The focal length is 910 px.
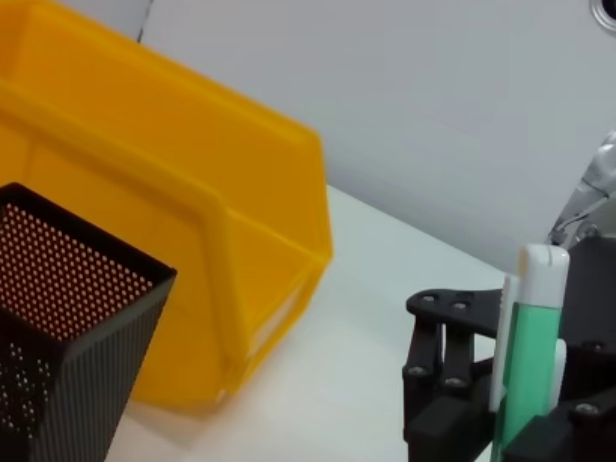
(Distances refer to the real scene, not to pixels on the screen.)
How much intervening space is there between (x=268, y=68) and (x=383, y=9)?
0.11 m

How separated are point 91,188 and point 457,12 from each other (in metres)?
0.46

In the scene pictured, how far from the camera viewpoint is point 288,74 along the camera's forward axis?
818mm

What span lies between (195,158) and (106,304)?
184 millimetres

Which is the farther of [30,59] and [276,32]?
[276,32]

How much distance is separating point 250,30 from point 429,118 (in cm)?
17.4

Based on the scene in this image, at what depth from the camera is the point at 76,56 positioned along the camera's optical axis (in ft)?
1.66

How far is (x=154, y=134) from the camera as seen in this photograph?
0.51m

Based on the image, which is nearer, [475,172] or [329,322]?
[329,322]

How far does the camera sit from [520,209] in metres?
0.81

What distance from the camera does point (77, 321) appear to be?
339 mm

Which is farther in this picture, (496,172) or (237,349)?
(496,172)

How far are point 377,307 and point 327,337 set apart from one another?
0.07m

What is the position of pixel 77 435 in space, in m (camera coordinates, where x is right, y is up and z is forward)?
(-0.077, -0.069, 0.304)

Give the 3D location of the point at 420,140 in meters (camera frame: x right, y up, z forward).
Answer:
(0.098, 0.078, 0.807)

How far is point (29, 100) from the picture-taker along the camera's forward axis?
0.38m

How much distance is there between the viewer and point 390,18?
0.78 meters

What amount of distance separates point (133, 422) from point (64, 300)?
9.8 cm

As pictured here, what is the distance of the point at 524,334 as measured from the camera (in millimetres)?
222

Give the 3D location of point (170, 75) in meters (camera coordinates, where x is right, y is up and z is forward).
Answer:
(-0.074, 0.083, 0.495)

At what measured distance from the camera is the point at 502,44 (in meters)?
0.77

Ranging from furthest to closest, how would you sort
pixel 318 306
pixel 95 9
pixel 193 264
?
pixel 95 9
pixel 318 306
pixel 193 264

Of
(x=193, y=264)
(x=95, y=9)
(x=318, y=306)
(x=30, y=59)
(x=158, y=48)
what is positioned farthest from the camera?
(x=158, y=48)
